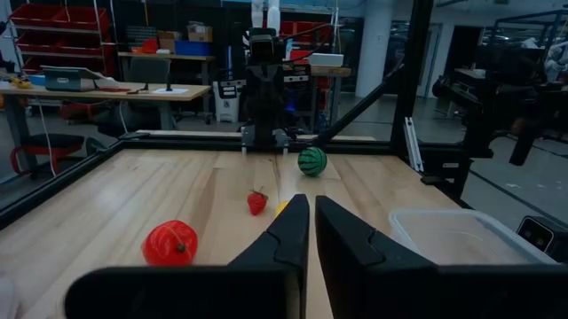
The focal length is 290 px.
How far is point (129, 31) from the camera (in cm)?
351.1
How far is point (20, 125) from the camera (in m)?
2.154
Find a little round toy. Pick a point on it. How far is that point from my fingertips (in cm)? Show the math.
Where the fingertips would meet: at (312, 212), depth ≈ 11.0 cm
Little round toy: at (312, 159), depth ≈ 60.6 cm
Forward = object depth − fingertip depth = 60.6 − 11.0 = 49.6 cm
Right of the fingertips ≈ 4.6 cm
Down from the fingertips ≈ -2.6 cm
Total distance = √(forward² + right² + down²) = √(49.6² + 4.6² + (-2.6)²) = 49.9 cm
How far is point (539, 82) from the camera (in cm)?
63.7
